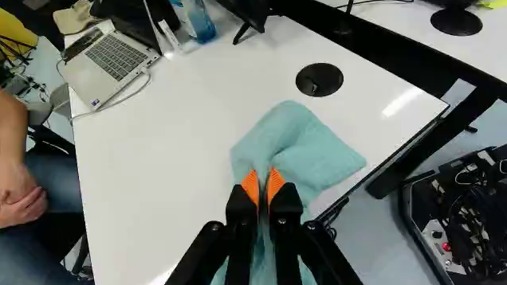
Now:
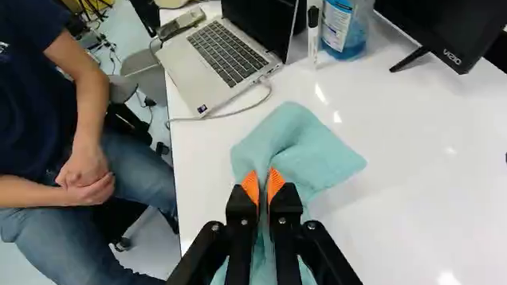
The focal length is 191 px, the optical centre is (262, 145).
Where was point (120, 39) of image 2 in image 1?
[49, 78]
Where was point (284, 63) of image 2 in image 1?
[160, 54]
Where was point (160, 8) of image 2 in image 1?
[65, 35]
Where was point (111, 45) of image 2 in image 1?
[40, 86]
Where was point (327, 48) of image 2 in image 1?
[191, 37]
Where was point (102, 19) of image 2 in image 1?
[27, 62]
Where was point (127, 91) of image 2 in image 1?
[43, 113]
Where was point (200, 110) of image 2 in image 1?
[94, 103]
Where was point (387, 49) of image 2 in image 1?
[233, 29]
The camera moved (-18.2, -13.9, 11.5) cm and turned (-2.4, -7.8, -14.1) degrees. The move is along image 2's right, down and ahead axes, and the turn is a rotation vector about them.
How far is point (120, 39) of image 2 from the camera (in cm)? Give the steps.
In image 1: (49, 78)
Lens distortion: too large to triangulate
Depth ≈ 242.8 cm
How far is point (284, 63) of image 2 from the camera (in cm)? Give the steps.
In image 1: (160, 54)
Lens distortion: small
With the camera's turn undone = (160, 54) rotated by (2.4, 7.8, 14.1) degrees = (214, 31)
Parallax in x = 214 − 284 = -70 px
Pixels from centre = 214 − 262 = -48 px
Depth = (focal length × move right − pixels from centre × move ahead) ÷ parallax = (191 × (-18.2) − (-48) × 11.5) ÷ (-70) = (-3476.2 − (-552)) ÷ (-70) = -2924.2 ÷ (-70) = 41.8 cm
